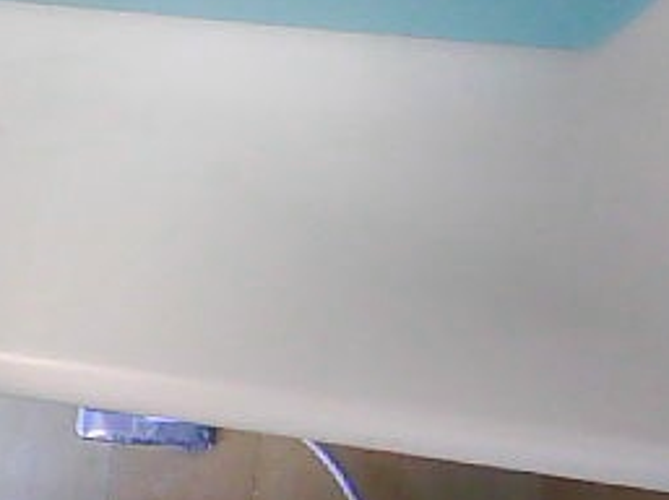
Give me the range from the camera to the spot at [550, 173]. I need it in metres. Estimated at 0.358 m.
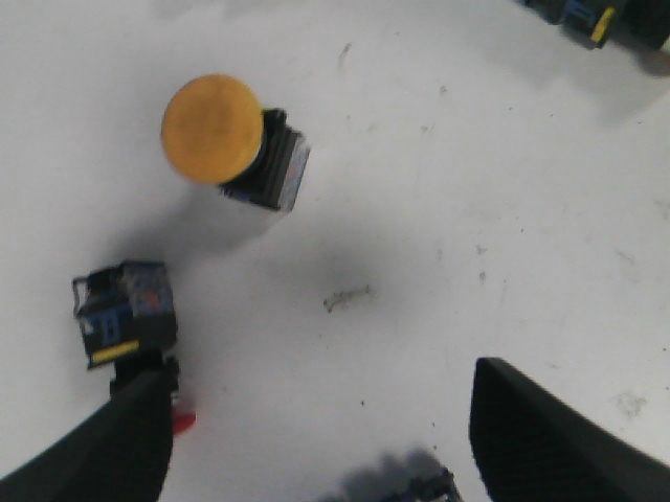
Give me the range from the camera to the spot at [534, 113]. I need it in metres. Estimated at 0.229 m.
